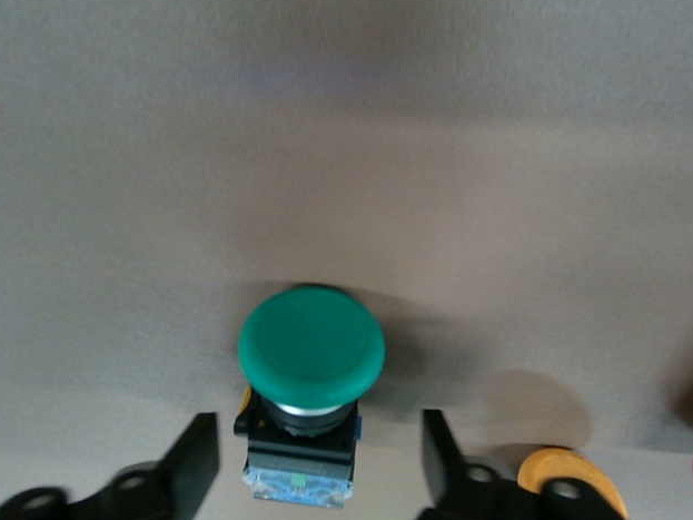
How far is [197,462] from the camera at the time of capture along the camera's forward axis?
133 millimetres

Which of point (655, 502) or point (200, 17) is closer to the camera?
point (200, 17)

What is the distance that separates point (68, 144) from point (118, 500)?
8.7 centimetres

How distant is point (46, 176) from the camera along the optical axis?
11.1 centimetres

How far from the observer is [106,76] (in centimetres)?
9.5

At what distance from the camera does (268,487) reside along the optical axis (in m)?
0.138

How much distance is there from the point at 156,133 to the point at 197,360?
0.081 metres

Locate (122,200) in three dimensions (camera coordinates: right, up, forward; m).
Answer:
(-0.059, 0.016, 0.114)

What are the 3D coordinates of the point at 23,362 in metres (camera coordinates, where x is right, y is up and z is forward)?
(-0.119, -0.038, 0.157)

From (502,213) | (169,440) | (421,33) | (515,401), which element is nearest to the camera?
(421,33)

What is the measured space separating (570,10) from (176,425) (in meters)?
0.186

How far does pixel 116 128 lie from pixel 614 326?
0.147 metres

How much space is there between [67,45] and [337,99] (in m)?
0.059

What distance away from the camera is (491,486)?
4.12 inches

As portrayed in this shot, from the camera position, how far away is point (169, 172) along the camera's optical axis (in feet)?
0.355

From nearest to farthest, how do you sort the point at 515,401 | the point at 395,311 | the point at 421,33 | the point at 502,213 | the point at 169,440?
the point at 421,33 < the point at 502,213 < the point at 395,311 < the point at 515,401 < the point at 169,440

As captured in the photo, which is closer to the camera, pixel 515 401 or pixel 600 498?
pixel 600 498

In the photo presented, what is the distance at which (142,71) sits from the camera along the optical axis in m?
0.094

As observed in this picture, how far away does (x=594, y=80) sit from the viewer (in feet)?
0.292

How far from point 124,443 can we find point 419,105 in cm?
18.4

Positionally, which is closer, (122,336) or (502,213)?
(502,213)

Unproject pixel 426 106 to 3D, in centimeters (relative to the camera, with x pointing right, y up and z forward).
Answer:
(1.8, 3.4, 9.4)

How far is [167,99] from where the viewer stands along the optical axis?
0.097m
